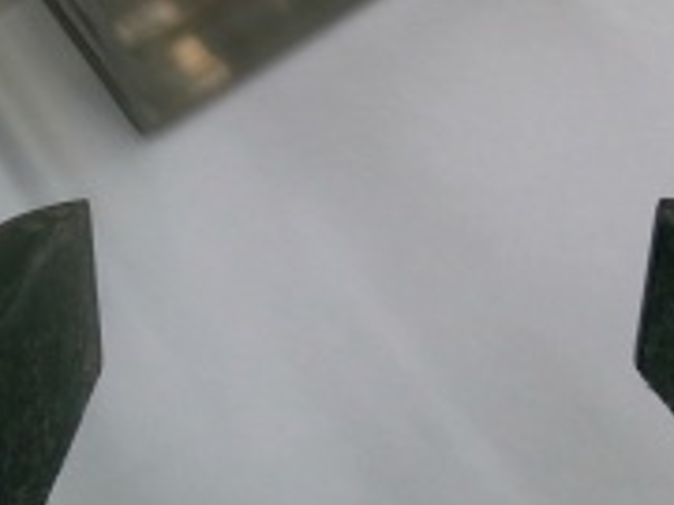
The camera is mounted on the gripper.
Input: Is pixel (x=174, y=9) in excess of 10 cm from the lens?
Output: Yes
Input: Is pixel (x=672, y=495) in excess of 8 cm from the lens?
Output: Yes
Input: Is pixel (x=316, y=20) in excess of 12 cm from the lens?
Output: Yes
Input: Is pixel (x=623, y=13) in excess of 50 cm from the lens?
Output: No
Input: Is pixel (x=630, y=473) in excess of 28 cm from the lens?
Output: No
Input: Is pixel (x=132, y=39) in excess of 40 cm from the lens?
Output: No
